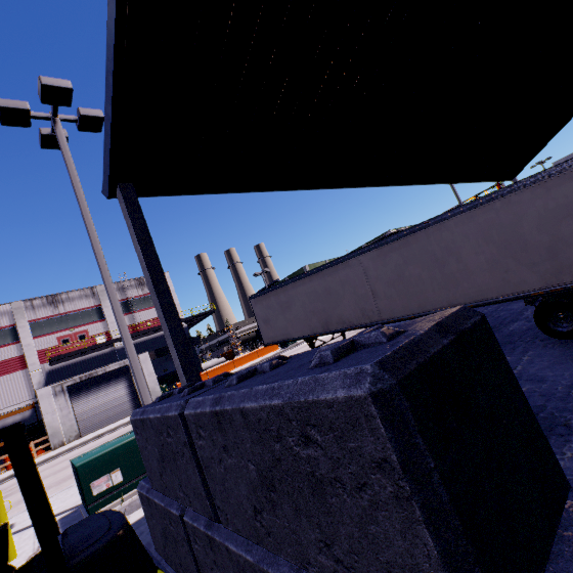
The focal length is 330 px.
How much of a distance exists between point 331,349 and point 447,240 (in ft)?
30.7

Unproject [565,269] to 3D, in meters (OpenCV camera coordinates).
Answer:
(6.53, -0.40, 7.96)

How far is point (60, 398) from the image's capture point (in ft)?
86.0

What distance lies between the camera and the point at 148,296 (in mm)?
41232

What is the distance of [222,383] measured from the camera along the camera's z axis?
115 inches

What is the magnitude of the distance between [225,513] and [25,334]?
3990 cm

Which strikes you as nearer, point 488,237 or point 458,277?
point 488,237

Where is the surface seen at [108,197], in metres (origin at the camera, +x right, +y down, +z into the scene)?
(-3.17, -1.58, 5.69)

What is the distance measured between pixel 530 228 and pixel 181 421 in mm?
9182

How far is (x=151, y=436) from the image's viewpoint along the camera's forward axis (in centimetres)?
339

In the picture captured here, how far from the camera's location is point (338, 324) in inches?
532

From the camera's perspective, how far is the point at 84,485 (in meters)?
6.24

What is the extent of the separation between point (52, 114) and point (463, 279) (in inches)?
485

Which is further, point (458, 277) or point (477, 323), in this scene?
point (458, 277)

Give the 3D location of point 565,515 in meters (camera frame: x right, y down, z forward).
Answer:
(1.25, 1.02, 1.54)

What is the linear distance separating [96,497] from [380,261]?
997cm

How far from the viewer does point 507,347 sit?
933 cm

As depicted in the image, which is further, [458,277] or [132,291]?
[132,291]

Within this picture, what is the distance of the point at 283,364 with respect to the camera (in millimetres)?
2346

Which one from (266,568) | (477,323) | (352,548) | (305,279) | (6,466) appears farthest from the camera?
(6,466)

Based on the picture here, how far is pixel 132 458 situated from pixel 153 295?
394 centimetres

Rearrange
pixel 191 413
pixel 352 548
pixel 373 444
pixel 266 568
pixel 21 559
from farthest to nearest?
1. pixel 21 559
2. pixel 191 413
3. pixel 266 568
4. pixel 352 548
5. pixel 373 444

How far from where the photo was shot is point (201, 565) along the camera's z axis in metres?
3.04
